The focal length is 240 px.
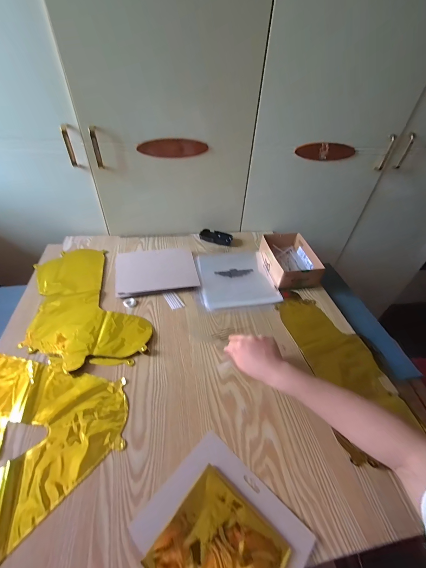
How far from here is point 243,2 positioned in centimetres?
54.2

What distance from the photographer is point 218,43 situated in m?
0.594

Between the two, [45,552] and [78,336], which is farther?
[78,336]

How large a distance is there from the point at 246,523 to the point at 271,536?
0.036 m

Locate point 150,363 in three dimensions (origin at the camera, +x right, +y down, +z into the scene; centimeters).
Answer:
(-13.1, 16.7, 51.2)

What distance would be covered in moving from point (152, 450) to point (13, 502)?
0.635 feet

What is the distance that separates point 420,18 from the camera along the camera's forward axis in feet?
1.927

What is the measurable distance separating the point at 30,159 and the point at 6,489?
0.846m

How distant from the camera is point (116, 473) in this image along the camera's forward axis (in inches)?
14.87

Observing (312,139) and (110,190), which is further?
(312,139)

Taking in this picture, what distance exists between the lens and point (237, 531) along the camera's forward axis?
0.334 meters

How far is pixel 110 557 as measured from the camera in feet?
1.036

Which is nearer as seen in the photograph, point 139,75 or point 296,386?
point 296,386

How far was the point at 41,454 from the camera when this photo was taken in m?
0.387

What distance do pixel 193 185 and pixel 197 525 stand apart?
0.787 m

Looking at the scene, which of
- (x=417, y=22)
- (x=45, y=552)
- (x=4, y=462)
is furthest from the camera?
(x=417, y=22)

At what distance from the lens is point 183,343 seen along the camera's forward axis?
0.551m

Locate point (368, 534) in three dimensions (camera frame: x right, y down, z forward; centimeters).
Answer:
(22.0, 35.5, 34.7)

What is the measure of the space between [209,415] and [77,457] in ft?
0.723

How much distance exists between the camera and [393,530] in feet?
1.158

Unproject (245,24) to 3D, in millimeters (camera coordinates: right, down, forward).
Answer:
(74, -599, 565)

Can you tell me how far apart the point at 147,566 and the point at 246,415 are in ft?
0.757

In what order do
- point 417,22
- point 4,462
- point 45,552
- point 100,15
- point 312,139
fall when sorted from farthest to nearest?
point 312,139
point 417,22
point 100,15
point 4,462
point 45,552
